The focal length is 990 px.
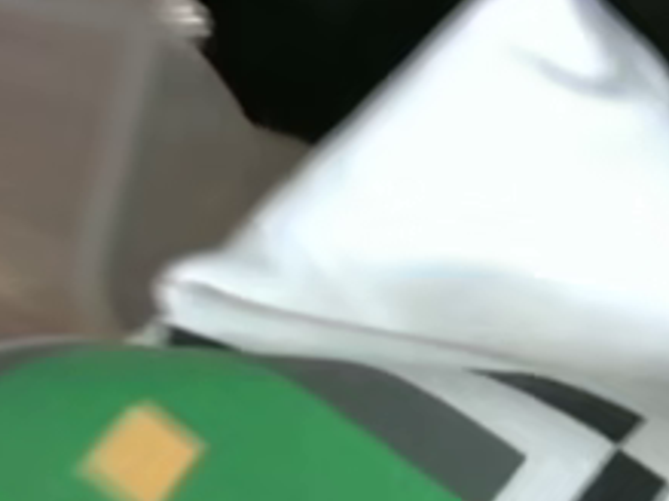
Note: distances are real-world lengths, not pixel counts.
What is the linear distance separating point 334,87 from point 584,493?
5.06 inches

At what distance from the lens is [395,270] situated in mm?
145

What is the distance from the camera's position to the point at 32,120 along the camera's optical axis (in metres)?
0.236

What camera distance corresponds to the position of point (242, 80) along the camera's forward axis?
217mm

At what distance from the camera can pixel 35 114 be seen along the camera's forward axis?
0.772 ft

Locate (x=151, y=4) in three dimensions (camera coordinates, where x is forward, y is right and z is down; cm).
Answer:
(22.0, -3.8, -5.2)

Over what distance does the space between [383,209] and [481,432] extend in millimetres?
50

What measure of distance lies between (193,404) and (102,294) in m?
0.129

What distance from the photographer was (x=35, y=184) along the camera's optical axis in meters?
0.239

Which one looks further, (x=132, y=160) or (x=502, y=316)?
(x=132, y=160)

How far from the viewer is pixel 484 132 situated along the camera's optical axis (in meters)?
0.147

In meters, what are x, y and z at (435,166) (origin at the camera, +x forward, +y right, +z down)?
(0.148, 0.015, -0.012)

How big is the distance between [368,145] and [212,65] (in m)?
0.079

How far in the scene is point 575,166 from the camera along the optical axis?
144 millimetres

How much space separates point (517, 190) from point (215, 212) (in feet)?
0.316

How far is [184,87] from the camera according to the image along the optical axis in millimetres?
222

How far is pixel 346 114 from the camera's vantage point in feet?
0.690

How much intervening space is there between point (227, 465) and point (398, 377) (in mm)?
22

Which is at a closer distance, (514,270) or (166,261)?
(514,270)

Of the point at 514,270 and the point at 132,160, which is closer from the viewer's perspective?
the point at 514,270

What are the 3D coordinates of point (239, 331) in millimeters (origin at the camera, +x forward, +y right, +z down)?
(141, -13, 12)
